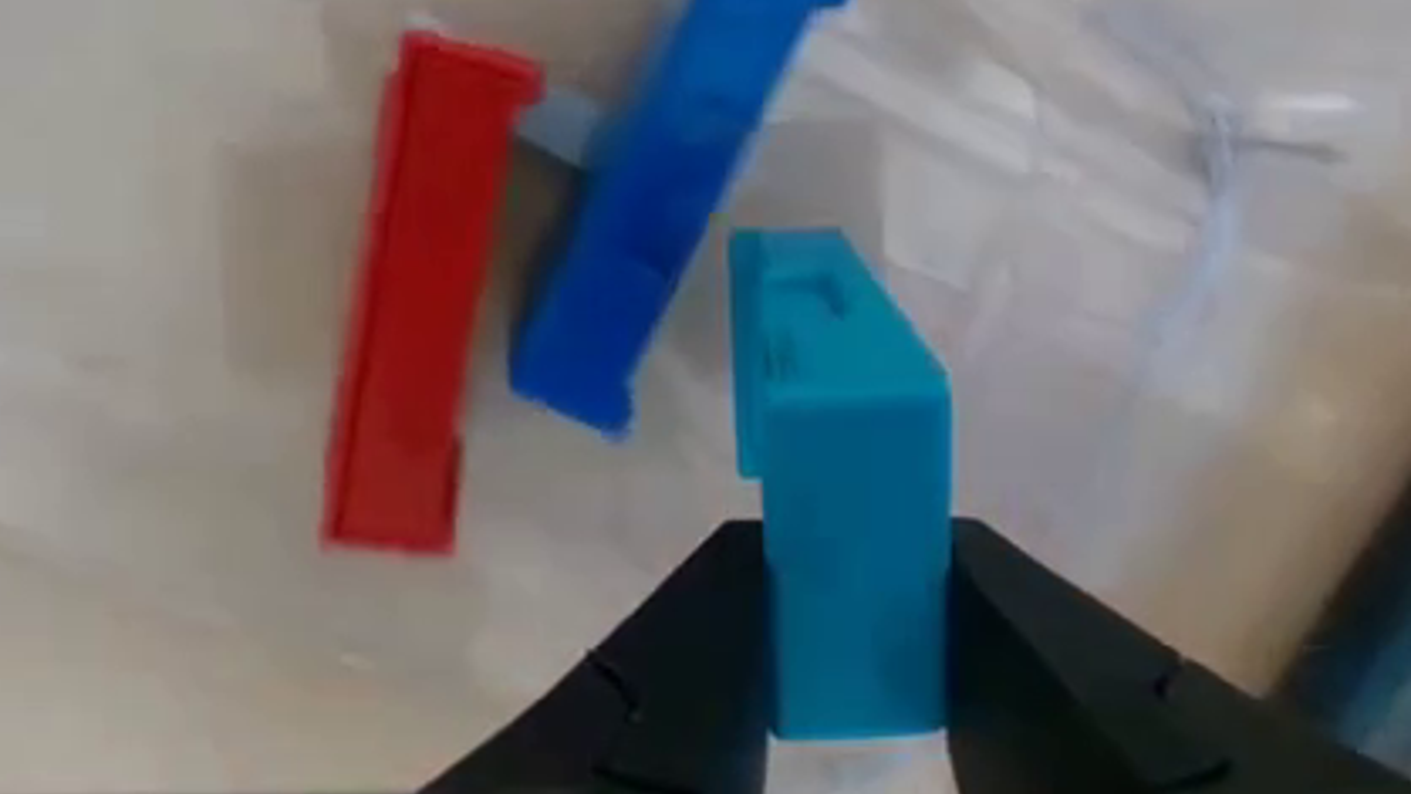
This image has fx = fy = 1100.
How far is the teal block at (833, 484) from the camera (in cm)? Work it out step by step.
Physical size ≈ 1.6 cm
Edges: (760, 486), (949, 481)
Size in the image = √((949 - 760)² + (486 - 481)²) = 189 px
Distance = focal length × physical size / size in the image = 1100 × 1.6 / 189 = 9.3 cm
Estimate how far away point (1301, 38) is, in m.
0.18
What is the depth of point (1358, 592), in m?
0.21
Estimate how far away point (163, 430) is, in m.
0.16
